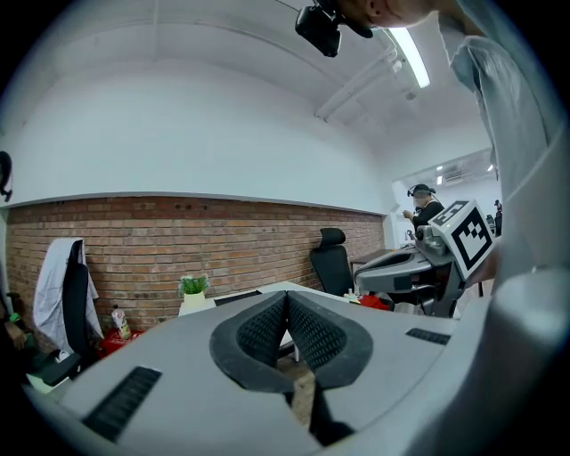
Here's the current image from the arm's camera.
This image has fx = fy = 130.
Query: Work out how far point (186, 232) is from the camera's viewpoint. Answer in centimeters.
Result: 80.8 cm
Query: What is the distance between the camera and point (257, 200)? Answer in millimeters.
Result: 1048 mm
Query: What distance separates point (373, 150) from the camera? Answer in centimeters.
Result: 263.8 cm
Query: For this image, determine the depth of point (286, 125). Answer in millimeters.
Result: 1261 mm
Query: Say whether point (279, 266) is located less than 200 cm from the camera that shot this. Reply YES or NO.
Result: YES
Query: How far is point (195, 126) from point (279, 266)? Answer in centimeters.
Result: 133.8 cm
